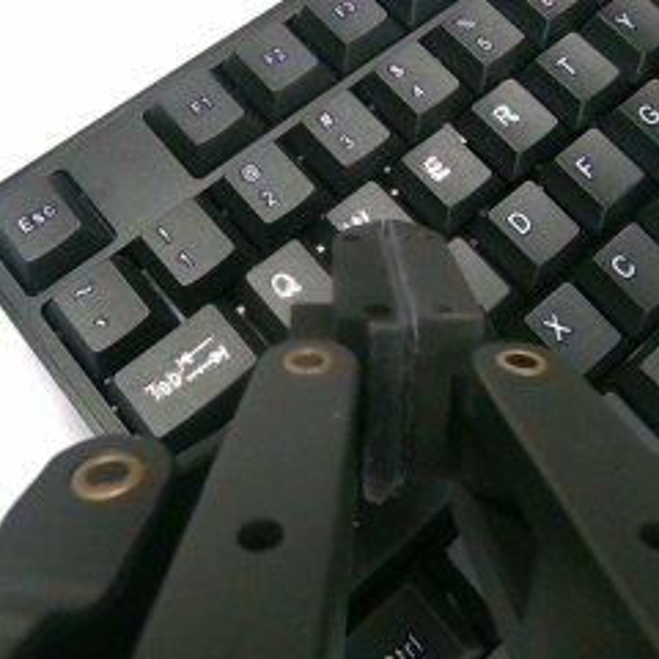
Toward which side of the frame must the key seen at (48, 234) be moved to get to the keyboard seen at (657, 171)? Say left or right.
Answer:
right
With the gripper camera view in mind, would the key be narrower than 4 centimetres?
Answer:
yep
